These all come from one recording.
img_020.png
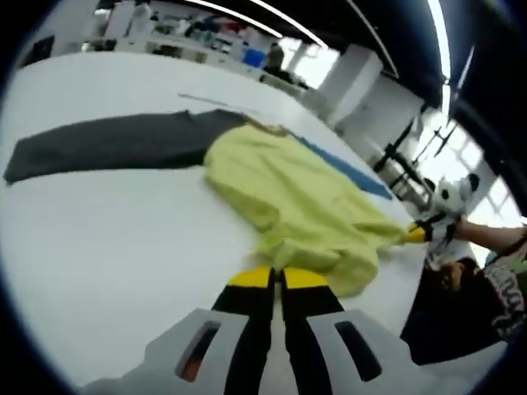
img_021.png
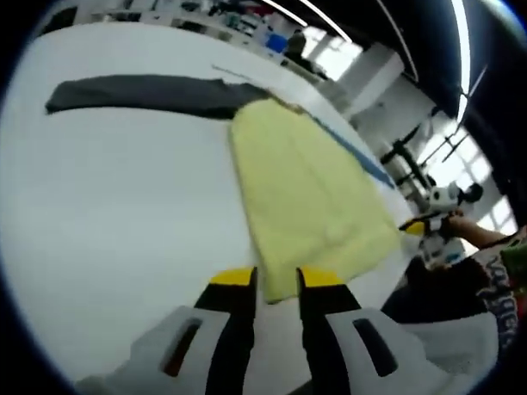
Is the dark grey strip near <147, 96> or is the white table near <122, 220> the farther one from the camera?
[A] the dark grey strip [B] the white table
[A] the dark grey strip
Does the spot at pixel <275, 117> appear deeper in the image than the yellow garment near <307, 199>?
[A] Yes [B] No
[A] Yes
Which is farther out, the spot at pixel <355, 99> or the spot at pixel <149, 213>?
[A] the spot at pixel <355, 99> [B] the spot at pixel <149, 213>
[A] the spot at pixel <355, 99>
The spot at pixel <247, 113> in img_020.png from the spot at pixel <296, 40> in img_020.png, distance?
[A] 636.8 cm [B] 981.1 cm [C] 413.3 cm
[A] 636.8 cm
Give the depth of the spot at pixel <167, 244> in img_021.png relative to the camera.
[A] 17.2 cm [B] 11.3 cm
[B] 11.3 cm
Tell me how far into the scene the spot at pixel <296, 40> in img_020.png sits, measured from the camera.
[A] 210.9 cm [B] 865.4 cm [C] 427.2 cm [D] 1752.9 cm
[C] 427.2 cm
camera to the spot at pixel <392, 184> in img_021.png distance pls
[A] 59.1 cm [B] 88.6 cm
[A] 59.1 cm
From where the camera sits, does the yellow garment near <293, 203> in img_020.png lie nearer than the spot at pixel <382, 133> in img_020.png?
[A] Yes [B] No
[A] Yes
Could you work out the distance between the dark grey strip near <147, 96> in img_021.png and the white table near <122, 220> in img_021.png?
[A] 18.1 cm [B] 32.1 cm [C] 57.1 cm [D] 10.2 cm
[A] 18.1 cm
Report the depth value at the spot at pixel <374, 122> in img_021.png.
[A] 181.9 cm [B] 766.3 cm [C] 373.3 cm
[C] 373.3 cm
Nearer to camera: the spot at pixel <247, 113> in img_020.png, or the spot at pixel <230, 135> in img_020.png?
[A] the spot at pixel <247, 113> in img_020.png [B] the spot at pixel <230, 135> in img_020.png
[B] the spot at pixel <230, 135> in img_020.png
